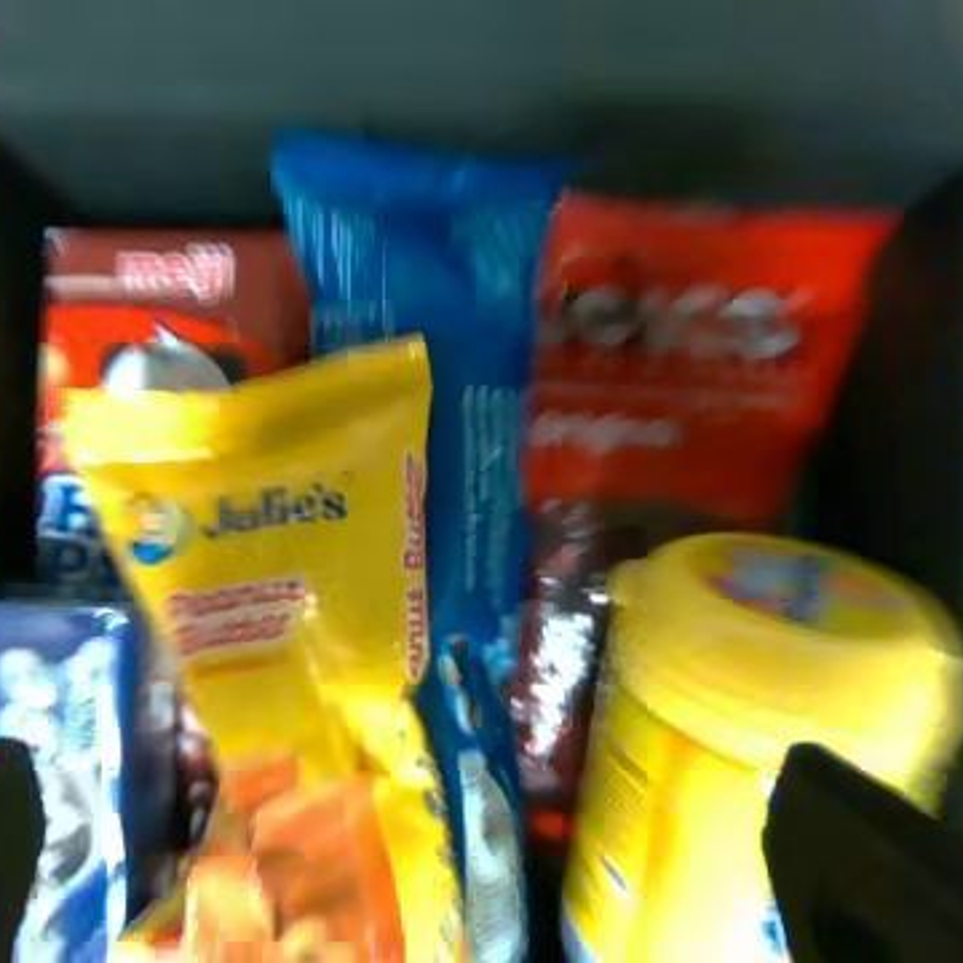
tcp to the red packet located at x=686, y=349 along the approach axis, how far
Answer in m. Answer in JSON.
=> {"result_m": 0.110}
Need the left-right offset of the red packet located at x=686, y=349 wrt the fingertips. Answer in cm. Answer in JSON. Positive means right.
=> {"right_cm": 6.3}
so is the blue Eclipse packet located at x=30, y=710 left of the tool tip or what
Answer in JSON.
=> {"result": true}
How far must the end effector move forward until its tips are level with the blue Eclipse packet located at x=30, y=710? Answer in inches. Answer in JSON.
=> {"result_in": 1.9}
